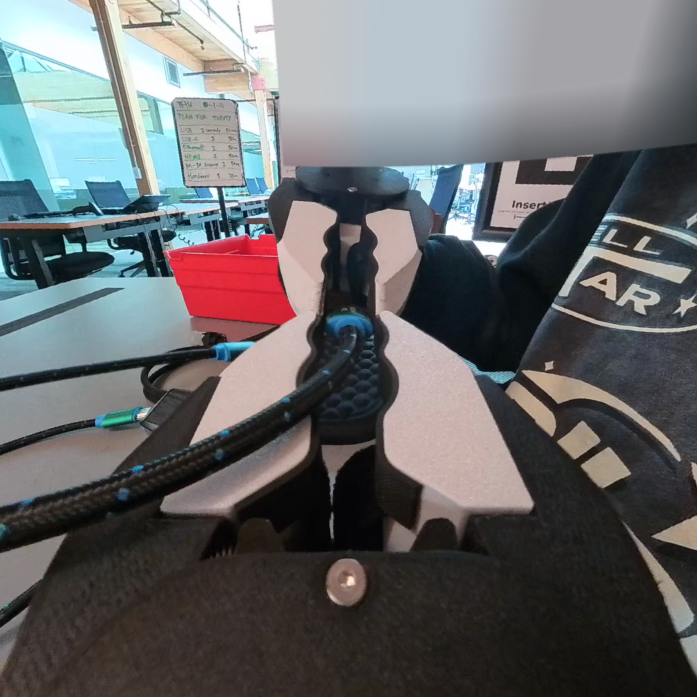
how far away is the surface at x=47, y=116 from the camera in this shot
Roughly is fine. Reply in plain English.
From the lens, the surface at x=47, y=116 is about 172 inches away.
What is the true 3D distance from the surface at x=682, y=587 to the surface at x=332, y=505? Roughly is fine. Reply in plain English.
A straight line from the surface at x=682, y=587 to the surface at x=332, y=505 would be 6 inches long.
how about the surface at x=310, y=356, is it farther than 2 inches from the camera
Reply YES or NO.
YES
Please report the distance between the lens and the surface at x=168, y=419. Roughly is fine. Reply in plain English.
The camera depth at the surface at x=168, y=419 is 3 inches.
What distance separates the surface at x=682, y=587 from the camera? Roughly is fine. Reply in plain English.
The distance between the camera and the surface at x=682, y=587 comes out to 5 inches.
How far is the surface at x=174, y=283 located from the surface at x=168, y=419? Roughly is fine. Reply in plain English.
The estimated distance from the surface at x=168, y=419 to the surface at x=174, y=283 is 31 inches.
